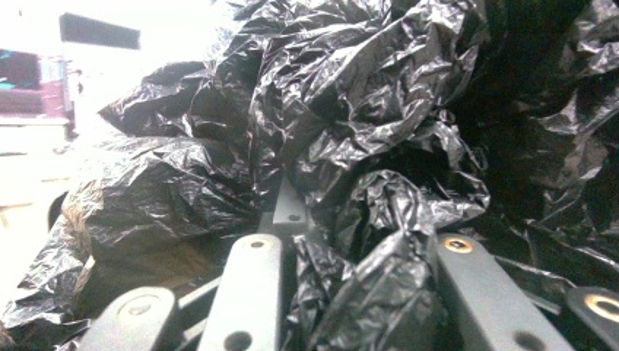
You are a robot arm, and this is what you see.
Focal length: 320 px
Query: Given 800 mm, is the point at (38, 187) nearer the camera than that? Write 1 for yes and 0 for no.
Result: 0
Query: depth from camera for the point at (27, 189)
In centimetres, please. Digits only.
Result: 123.2
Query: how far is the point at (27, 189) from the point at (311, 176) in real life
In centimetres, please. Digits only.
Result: 157.8
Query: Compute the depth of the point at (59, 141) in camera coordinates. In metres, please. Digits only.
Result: 1.602
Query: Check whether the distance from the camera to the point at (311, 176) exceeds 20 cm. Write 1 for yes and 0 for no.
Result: 0
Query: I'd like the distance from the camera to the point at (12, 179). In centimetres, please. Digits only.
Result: 119.1
